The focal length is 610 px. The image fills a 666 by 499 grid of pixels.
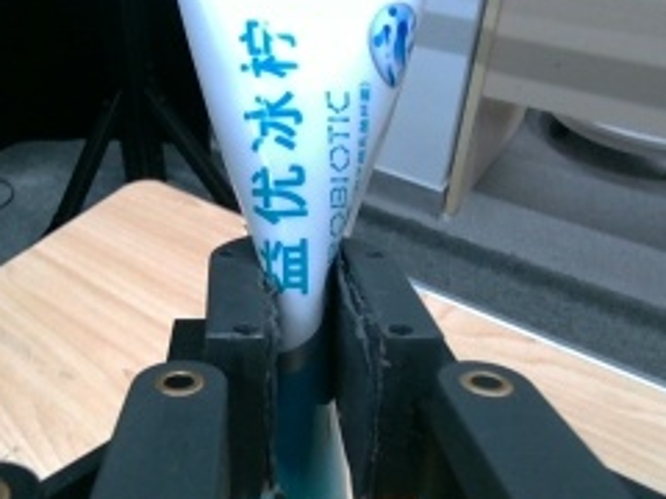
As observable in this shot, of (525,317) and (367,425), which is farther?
(525,317)

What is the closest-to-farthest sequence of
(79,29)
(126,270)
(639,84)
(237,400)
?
(237,400), (126,270), (639,84), (79,29)

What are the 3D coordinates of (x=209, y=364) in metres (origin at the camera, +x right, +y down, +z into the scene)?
(-0.016, 0.015, 0.076)

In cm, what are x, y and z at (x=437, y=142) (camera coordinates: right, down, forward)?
(23.5, -24.9, 145.6)

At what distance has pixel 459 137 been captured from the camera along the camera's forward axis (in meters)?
1.42

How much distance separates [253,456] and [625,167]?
1850 mm

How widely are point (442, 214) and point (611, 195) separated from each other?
1.465 ft

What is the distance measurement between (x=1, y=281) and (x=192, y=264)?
150 millimetres

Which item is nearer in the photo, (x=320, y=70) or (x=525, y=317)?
(x=320, y=70)

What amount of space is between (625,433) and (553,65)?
101.9cm

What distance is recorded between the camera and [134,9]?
47.82 inches

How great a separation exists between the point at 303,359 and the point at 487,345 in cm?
35.2

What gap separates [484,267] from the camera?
4.580 feet

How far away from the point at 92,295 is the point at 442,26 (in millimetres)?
1073

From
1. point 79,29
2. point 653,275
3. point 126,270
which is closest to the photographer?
point 126,270

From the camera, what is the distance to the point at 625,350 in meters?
1.23

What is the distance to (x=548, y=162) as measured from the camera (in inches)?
68.72

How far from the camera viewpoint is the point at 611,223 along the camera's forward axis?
60.81 inches

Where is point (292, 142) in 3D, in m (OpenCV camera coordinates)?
(-0.006, -0.015, 0.085)

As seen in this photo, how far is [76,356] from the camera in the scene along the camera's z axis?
389 millimetres

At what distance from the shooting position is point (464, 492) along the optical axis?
0.209 feet

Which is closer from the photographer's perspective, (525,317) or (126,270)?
(126,270)

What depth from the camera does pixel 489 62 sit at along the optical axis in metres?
1.30
